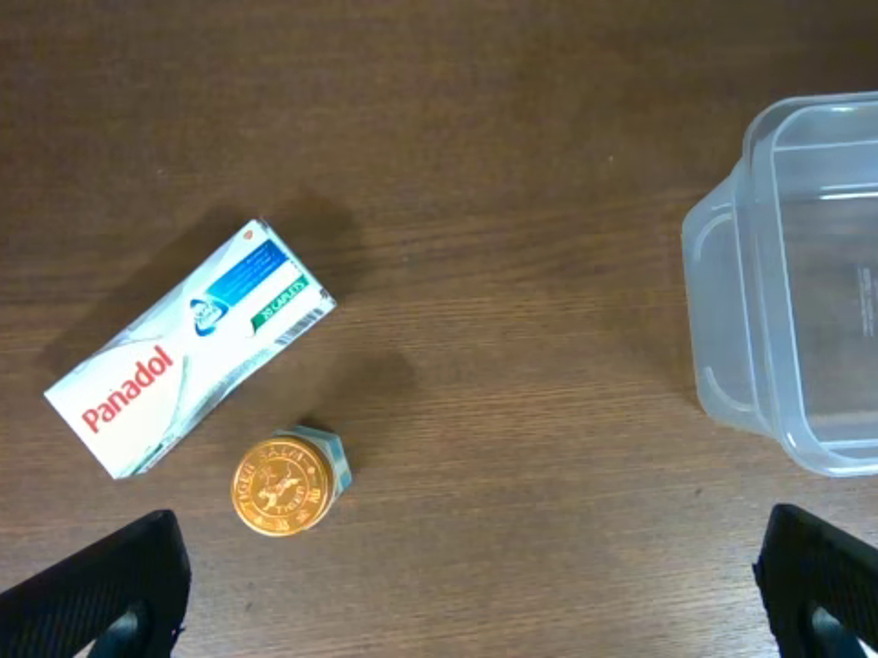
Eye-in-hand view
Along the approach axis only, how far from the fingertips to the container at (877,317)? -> To be level with the container at (877,317), the gripper must still advance 206 mm.
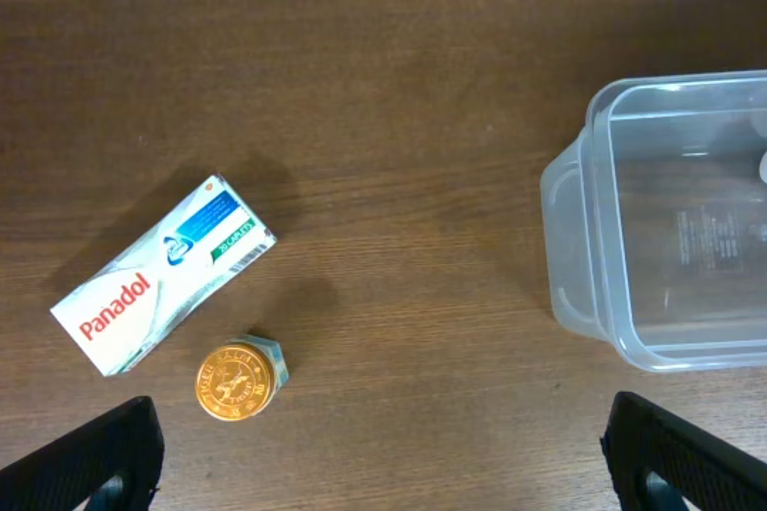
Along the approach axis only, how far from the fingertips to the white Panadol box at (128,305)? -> To be level with the white Panadol box at (128,305), the gripper must still advance 145 mm.
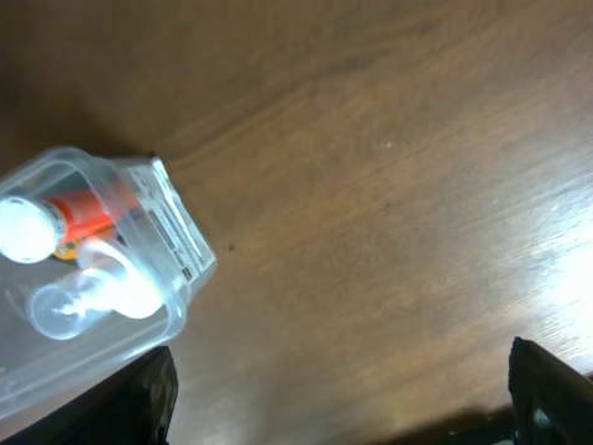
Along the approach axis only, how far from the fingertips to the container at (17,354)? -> To be level with the container at (17,354), the gripper must still advance 225 mm.
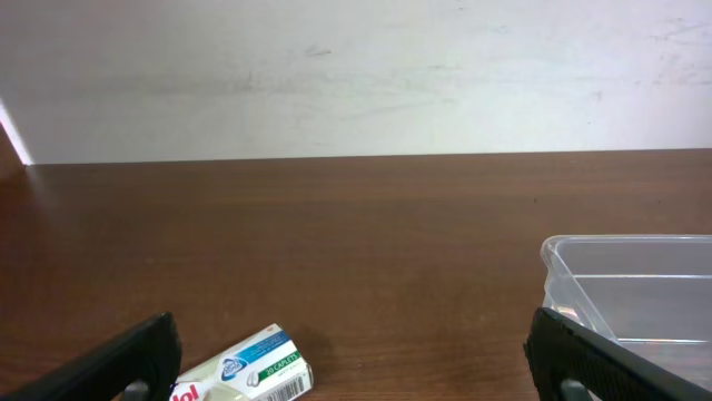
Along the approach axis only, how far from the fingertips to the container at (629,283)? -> To be level with the container at (629,283), the gripper must still advance 140 mm.
